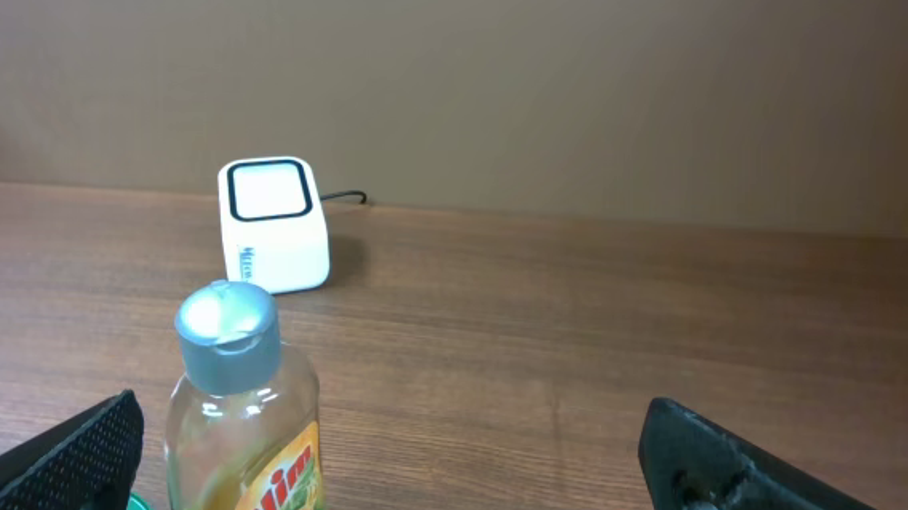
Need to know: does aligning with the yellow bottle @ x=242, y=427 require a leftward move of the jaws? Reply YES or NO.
YES.
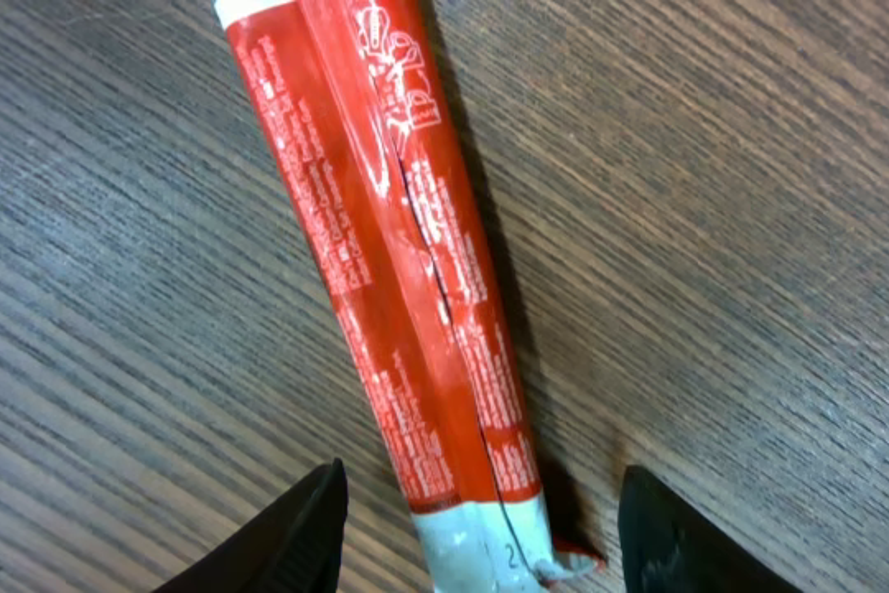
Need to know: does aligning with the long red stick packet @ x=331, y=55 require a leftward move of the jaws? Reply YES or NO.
YES.
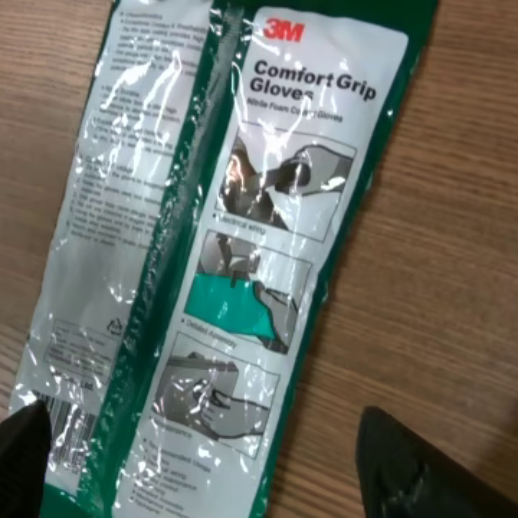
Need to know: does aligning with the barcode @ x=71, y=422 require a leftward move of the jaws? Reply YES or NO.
YES.
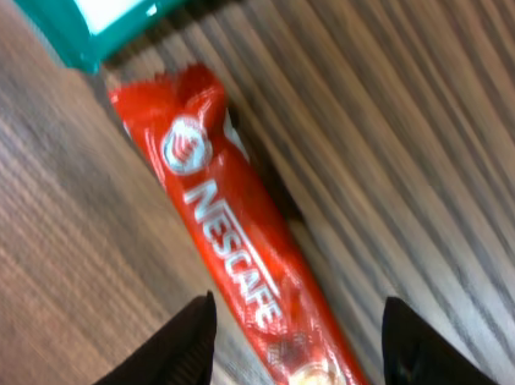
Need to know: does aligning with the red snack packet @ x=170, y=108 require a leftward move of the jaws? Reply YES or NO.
YES.
